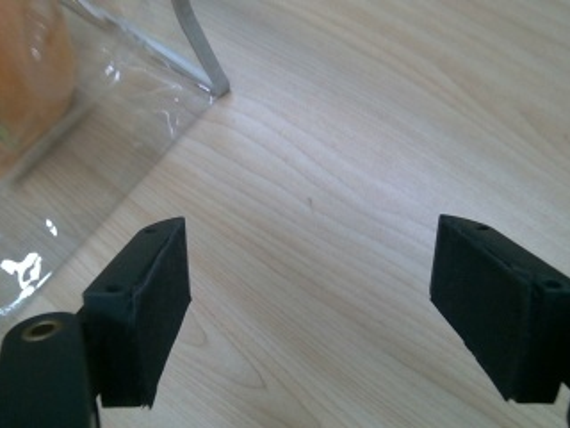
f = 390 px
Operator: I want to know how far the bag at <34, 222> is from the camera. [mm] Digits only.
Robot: 237
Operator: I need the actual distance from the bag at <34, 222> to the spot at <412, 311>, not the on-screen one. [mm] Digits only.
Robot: 234
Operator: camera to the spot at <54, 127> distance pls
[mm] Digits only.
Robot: 250
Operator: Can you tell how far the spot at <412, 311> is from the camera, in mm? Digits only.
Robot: 219
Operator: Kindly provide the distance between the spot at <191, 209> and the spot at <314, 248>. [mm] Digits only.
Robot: 79
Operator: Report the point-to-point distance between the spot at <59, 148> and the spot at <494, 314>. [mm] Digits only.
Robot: 266
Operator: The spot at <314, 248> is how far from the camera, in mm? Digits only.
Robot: 230
